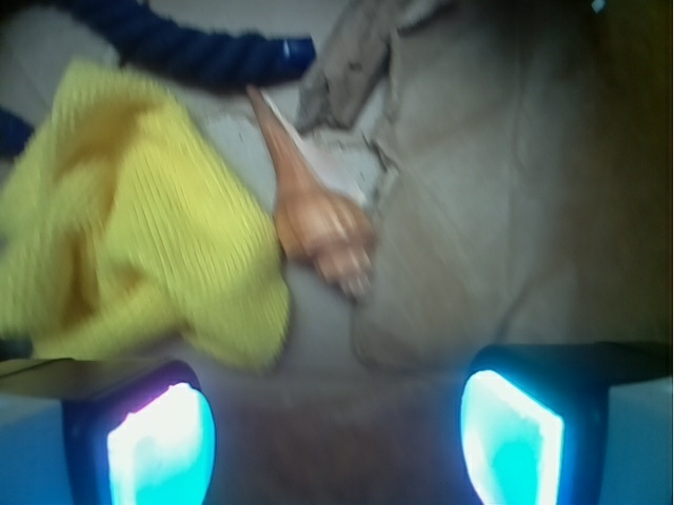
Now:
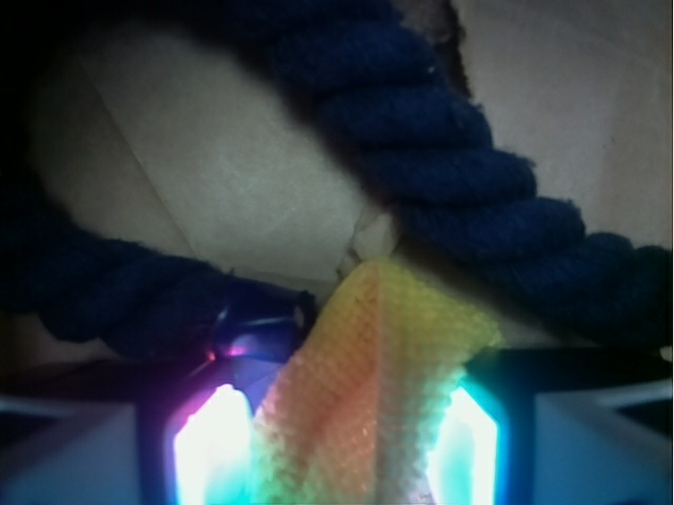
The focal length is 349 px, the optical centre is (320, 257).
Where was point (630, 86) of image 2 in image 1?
out of view
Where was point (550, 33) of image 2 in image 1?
out of view
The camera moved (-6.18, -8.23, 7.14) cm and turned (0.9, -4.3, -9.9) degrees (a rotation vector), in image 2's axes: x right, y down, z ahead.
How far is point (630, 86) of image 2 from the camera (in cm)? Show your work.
In image 1: out of view, so can't triangulate
Depth ~ 5.0 cm
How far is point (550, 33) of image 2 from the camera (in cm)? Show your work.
In image 1: out of view, so can't triangulate
Depth ~ 5.0 cm
